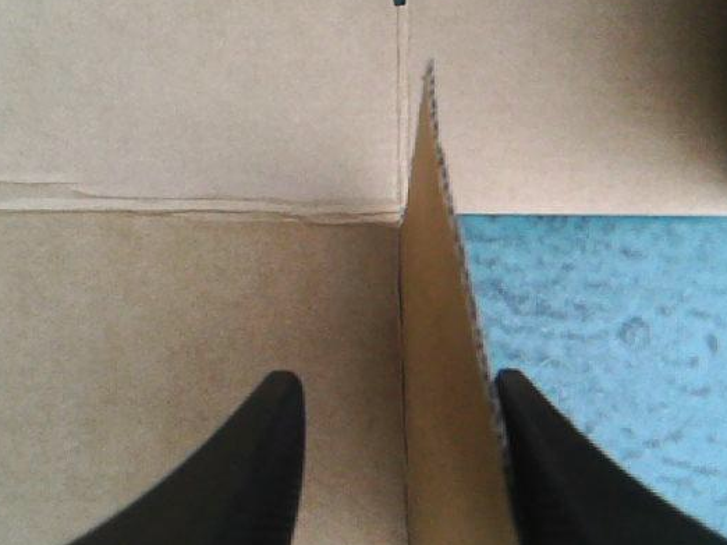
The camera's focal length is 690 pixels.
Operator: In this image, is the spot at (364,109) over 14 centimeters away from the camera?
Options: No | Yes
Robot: Yes
